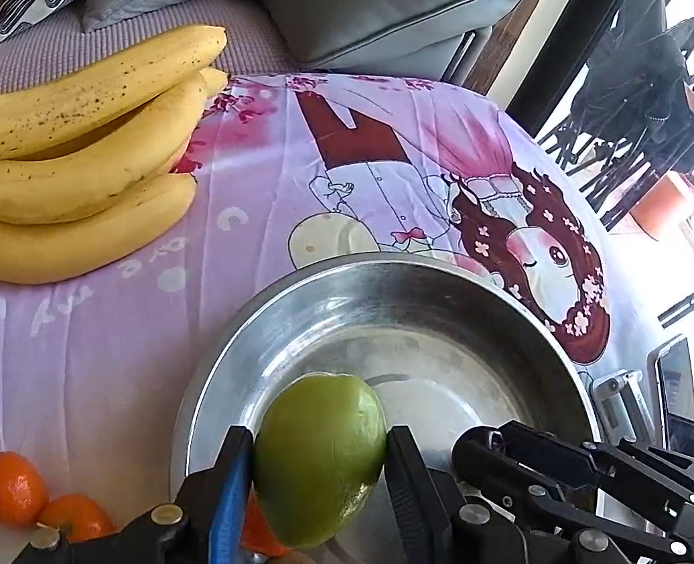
**the depth at pixel column 2, row 313? Reply in plain English.**
0.175 m, roughly.

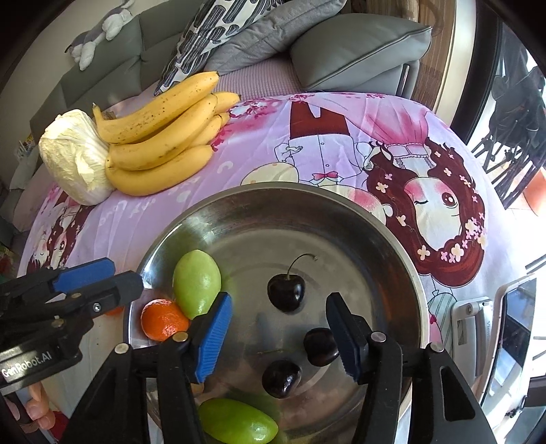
**the depth at pixel column 159, row 101? Reply in plain English.**
0.177 m, roughly.

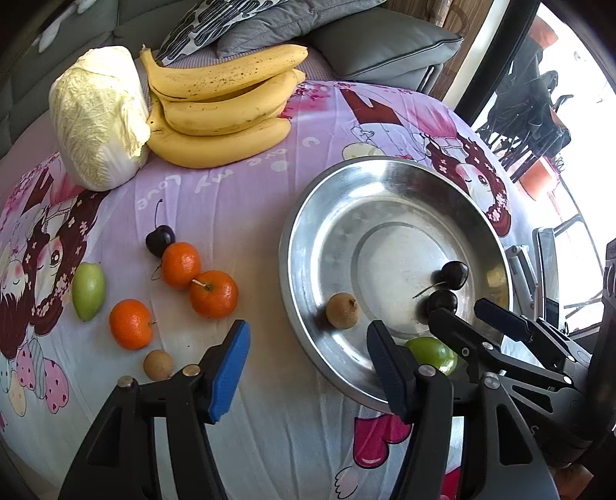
**the depth at pixel column 333, row 238? Reply in plain English.**
0.206 m, roughly.

